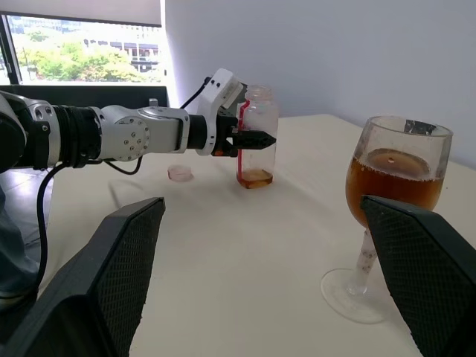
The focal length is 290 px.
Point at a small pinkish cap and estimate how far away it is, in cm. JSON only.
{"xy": [179, 173], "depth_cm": 53.1}
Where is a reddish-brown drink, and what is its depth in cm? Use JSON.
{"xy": [396, 181], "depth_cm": 22.0}
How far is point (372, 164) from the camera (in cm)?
23.1
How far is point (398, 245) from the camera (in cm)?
8.2
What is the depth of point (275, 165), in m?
0.584
